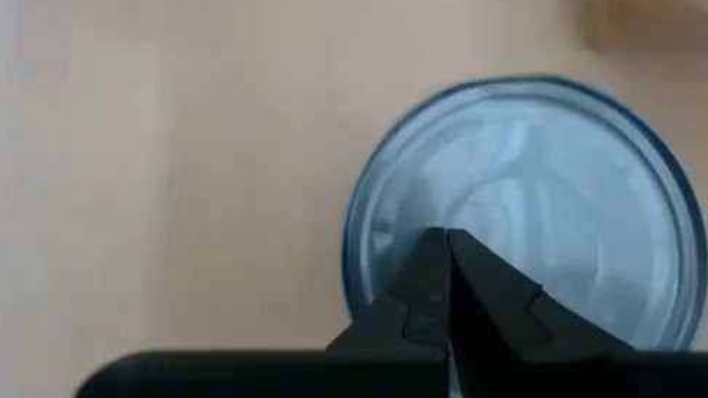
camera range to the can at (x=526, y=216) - 11.3cm.
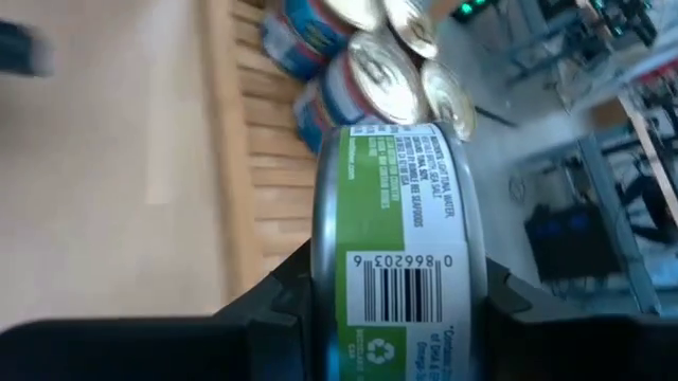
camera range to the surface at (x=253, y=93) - 28.9cm.
